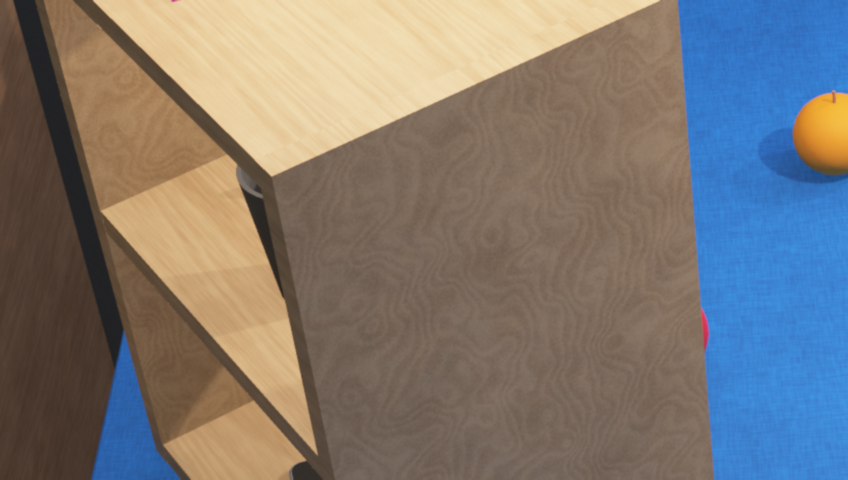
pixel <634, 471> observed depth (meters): 1.44
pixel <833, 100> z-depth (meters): 1.79
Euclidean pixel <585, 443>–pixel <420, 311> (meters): 0.17
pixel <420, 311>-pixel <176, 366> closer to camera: pixel <420, 311>
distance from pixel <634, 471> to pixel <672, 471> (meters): 0.03
